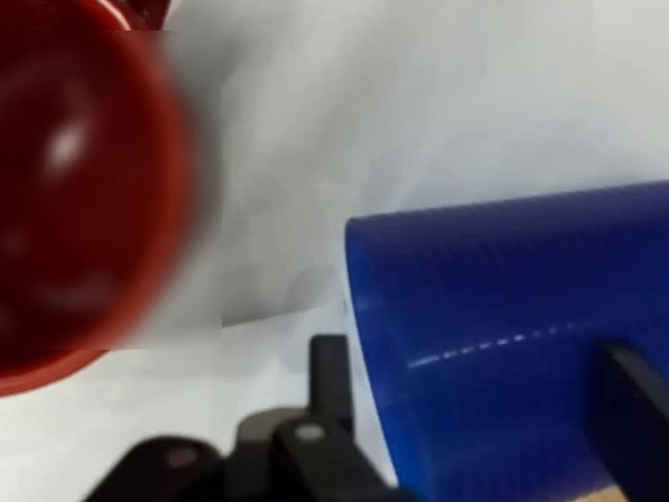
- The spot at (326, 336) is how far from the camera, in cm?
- That's 16.1 cm.
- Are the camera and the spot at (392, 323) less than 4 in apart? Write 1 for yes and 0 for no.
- 0
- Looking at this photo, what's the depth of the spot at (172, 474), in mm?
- 109 mm or so.
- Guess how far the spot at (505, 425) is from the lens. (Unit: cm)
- It's 15.9 cm away.
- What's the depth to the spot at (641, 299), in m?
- Close to 0.171 m.
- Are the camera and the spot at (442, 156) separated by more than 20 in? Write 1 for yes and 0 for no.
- 0
